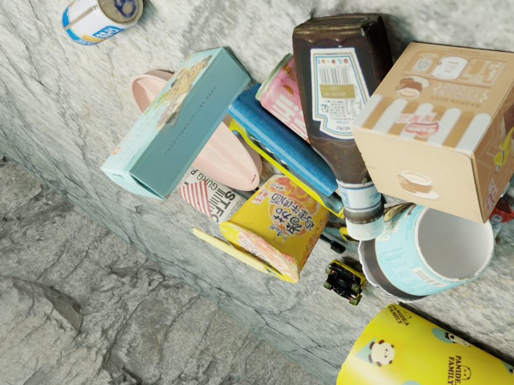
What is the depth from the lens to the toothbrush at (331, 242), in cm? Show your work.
Edges: (234, 189), (343, 252)
Physical size across the line of sight ≈ 20.3 cm
Apparent size = sqrt((343 - 234)^2 + (252 - 189)^2) = 126 px
Focal length ≈ 510 px
Depth = focal length * physical size / apparent size = 510 * 20.3 / 126 = 82.2 cm
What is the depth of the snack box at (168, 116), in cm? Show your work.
Edges: (232, 55), (127, 191)
Physical size across the line of sight ≈ 18.5 cm
Apparent size = sqrt((232 - 127)^2 + (191 - 55)^2) = 172 px
Depth = focal length * physical size / apparent size = 510 * 18.5 / 172 = 54.9 cm
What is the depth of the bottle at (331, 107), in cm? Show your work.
Edges: (338, 15), (361, 240)
Physical size across the line of sight ≈ 19.3 cm
Apparent size = sqrt((361 - 338)^2 + (240 - 15)^2) = 226 px
Depth = focal length * physical size / apparent size = 510 * 19.3 / 226 = 43.6 cm
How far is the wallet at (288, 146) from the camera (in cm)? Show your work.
Edges: (239, 94), (335, 190)
Physical size across the line of sight ≈ 14.2 cm
Apparent size = sqrt((335 - 239)^2 + (190 - 94)^2) = 136 px
Depth = focal length * physical size / apparent size = 510 * 14.2 / 136 = 53.2 cm
